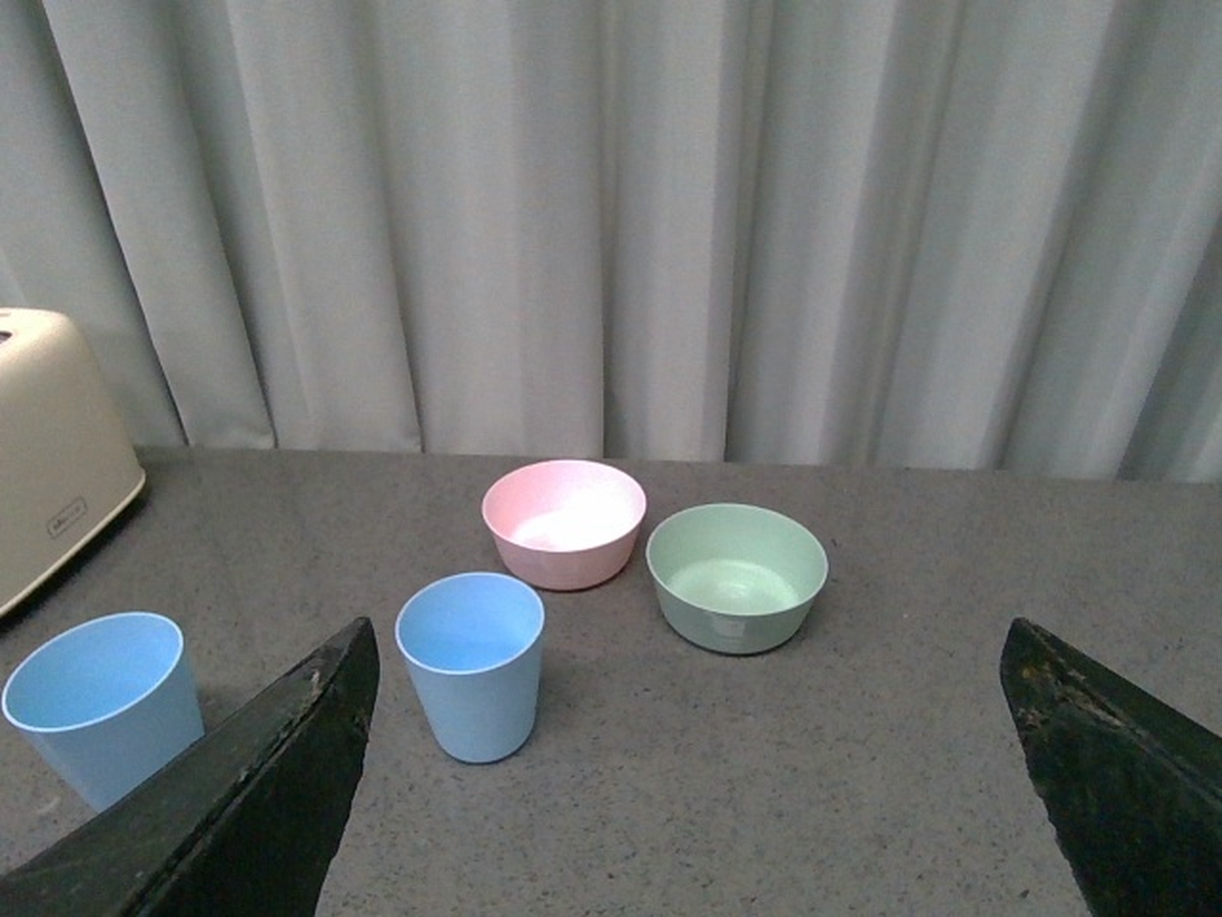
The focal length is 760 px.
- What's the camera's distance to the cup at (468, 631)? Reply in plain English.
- The photo places the cup at (468, 631) at a depth of 0.444 m.
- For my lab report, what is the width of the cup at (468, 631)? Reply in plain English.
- For the cup at (468, 631), the width is 0.065 m.
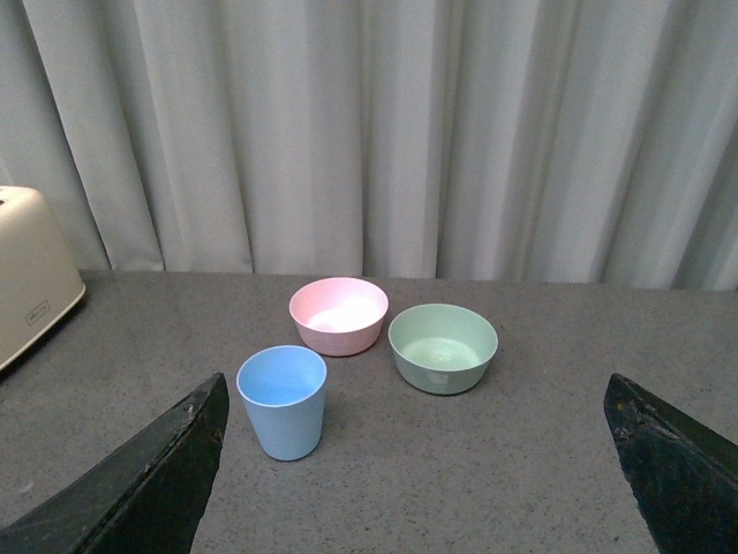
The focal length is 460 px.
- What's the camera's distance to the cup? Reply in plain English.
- The photo places the cup at a depth of 0.443 m.
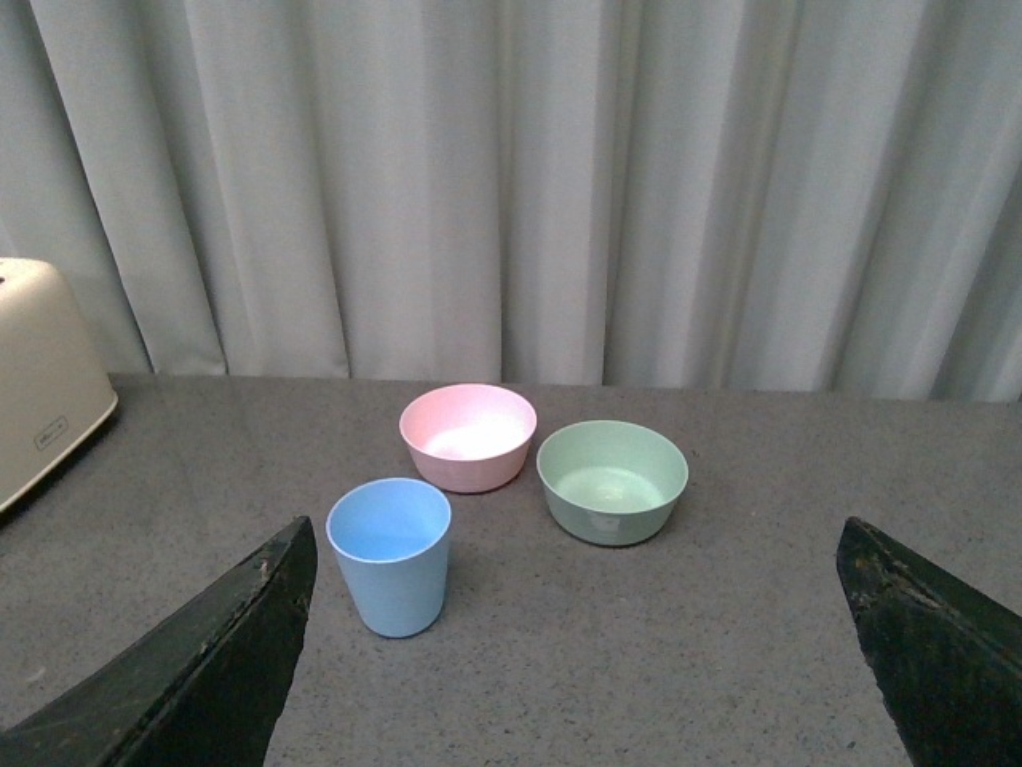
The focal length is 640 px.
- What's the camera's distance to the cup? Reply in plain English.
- The photo places the cup at a depth of 0.443 m.
